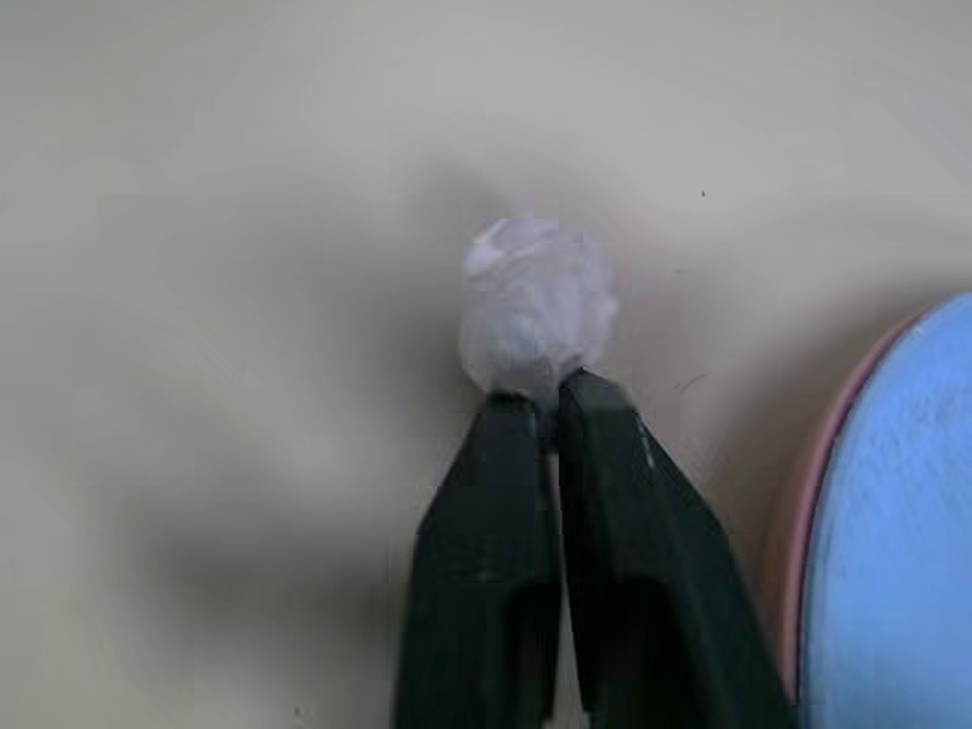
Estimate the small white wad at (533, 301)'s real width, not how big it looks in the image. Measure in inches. Something like 1.0in.
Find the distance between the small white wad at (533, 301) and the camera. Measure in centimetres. Close to 8.9cm.
